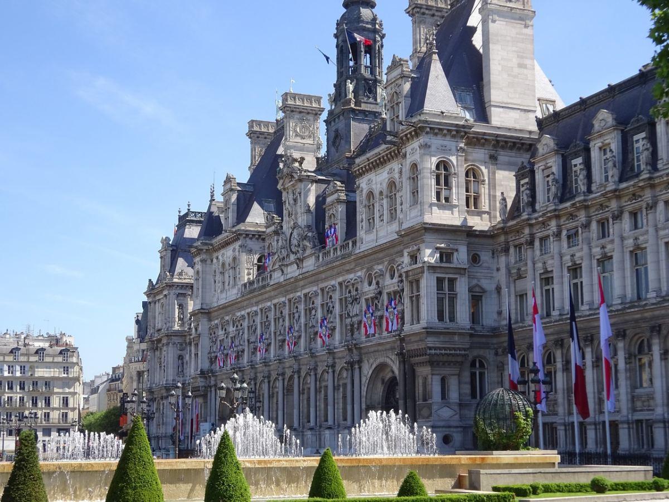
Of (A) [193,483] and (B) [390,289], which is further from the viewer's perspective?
(B) [390,289]

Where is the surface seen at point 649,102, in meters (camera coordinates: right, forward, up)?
(14.26, 46.28, 6.73)

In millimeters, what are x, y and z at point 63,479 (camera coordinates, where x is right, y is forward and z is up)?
(-7841, 29594, -6613)

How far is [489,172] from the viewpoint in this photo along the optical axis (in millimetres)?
55562

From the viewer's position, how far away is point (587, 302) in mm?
47312

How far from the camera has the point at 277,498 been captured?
101 ft

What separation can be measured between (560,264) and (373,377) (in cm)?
1533

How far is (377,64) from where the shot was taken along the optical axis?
78.6m

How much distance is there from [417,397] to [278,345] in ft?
74.0

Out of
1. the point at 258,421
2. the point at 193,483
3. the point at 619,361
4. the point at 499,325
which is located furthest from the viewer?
the point at 258,421

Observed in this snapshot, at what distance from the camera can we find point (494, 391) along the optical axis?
34938mm

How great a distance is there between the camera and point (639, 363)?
44.3 metres

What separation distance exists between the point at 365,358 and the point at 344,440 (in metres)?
5.79

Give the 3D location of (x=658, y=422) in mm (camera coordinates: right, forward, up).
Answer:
(13424, 42375, -7111)

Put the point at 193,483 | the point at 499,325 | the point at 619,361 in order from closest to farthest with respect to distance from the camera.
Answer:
1. the point at 193,483
2. the point at 619,361
3. the point at 499,325

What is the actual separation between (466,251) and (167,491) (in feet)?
89.5

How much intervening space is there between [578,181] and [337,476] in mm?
25473

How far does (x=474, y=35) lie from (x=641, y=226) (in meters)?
20.2

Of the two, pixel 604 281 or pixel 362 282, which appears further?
pixel 362 282

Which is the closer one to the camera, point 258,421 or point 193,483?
point 193,483

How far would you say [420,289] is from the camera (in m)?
53.0

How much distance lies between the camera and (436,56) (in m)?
56.0

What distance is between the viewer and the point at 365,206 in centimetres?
6175
